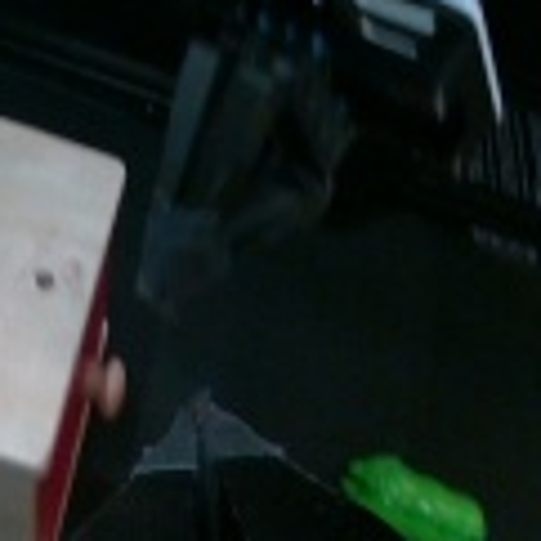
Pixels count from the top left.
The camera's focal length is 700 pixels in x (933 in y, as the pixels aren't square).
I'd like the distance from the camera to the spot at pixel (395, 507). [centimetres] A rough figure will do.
44 cm
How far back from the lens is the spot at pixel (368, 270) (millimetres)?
597 mm
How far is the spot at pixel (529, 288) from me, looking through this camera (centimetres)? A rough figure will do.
64 cm
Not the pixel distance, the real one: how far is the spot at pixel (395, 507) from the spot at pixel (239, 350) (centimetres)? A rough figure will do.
14 cm
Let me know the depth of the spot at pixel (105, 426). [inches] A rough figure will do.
17 in
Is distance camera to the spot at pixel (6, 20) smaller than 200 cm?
yes
